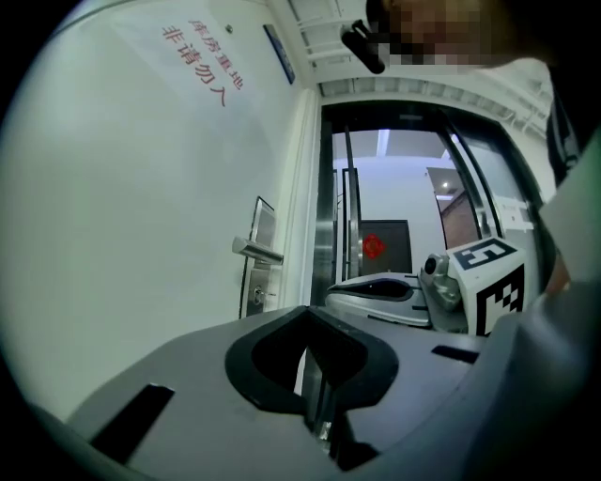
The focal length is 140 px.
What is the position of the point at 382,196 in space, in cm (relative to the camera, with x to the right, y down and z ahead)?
(224.0, -117.0, 350.8)

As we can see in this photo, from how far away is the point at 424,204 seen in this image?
10.729ft

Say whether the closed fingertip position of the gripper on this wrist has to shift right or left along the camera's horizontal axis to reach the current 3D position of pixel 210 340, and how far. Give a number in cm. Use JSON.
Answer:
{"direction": "left", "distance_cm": 5.5}

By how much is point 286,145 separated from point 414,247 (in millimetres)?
4137

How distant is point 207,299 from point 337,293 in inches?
7.10

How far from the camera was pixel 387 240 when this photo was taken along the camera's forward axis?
11.334 ft

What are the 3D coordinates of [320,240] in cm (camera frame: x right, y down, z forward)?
(9.3, 0.8, 67.2)

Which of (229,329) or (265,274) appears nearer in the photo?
(229,329)

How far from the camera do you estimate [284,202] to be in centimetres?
37.2

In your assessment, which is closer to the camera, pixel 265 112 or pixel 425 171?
pixel 265 112

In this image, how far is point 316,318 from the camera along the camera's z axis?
8.9 cm

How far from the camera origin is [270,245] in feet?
1.080

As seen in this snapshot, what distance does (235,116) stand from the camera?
0.201 metres

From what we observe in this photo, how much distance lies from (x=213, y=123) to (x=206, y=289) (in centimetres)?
25.4

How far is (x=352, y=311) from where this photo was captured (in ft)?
0.380

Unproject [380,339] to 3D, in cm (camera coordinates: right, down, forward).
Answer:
(4.1, 5.2, 5.9)

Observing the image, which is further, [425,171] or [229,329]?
[425,171]

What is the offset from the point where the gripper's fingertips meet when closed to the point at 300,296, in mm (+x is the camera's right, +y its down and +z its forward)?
(-9, 107, 270)

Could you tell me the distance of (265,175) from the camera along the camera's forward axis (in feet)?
1.025

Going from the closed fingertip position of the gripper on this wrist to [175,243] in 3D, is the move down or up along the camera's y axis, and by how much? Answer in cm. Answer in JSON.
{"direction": "up", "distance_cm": 4.8}

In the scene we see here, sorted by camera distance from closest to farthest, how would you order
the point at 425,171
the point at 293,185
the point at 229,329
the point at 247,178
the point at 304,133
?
the point at 229,329 → the point at 247,178 → the point at 293,185 → the point at 304,133 → the point at 425,171

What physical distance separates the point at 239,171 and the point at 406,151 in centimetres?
538.1

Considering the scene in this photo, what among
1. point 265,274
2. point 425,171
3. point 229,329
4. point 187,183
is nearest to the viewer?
point 229,329

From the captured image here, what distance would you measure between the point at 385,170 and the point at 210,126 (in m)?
4.749

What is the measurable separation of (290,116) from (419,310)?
2.068 feet

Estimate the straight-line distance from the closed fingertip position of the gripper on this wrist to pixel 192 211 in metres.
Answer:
0.181

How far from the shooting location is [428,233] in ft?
10.254
